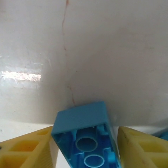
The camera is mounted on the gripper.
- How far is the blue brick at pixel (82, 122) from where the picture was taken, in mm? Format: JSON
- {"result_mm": 73}
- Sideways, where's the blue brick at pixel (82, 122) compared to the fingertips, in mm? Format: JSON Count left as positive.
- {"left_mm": 4}
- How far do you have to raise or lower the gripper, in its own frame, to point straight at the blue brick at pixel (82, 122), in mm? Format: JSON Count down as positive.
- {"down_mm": -21}
